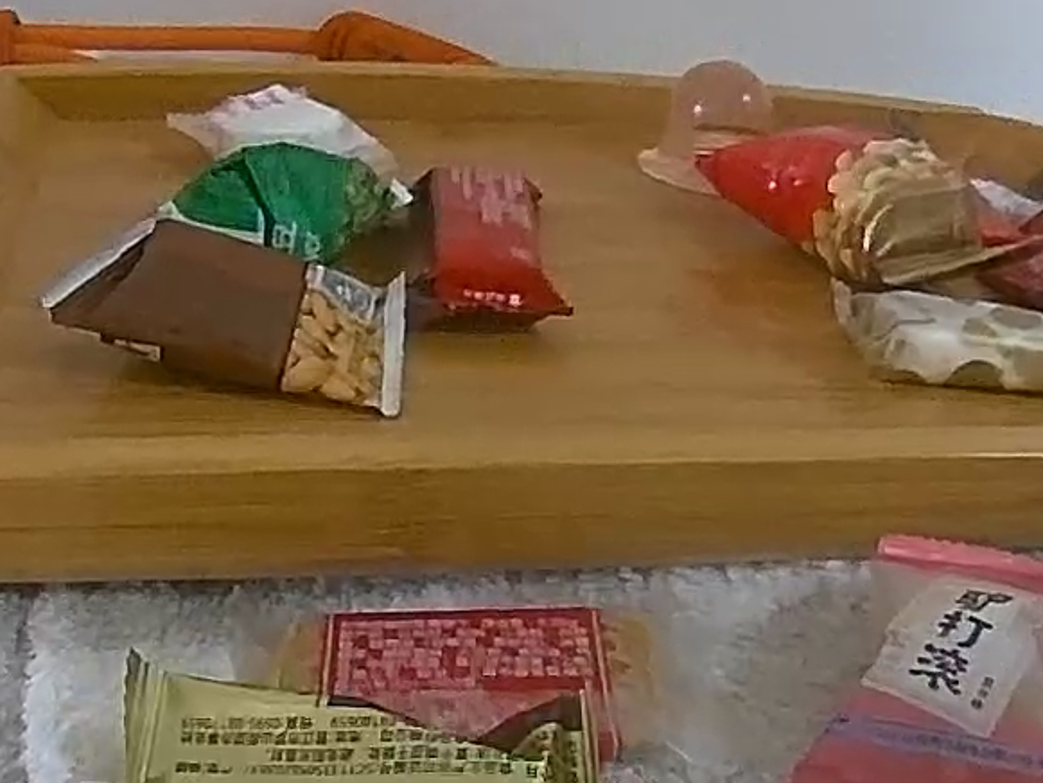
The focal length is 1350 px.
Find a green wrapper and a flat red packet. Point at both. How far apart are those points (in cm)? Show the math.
Green wrapper: pixel (284, 196), depth ≈ 31.8 cm
Flat red packet: pixel (465, 658), depth ≈ 21.7 cm
Offset across the image ≈ 10.5 cm
Depth offset = 31.8 - 21.7 = 10.1 cm
Total distance = √(offset across the image² + depth offset²) = √(10.5² + 10.1²) = 14.6 cm
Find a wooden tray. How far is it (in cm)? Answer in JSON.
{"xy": [564, 510], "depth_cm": 22.9}
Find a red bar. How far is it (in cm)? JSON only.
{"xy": [483, 241], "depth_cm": 30.7}
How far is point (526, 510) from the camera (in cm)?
22.8
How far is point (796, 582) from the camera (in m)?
0.242
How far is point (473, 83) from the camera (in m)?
0.430
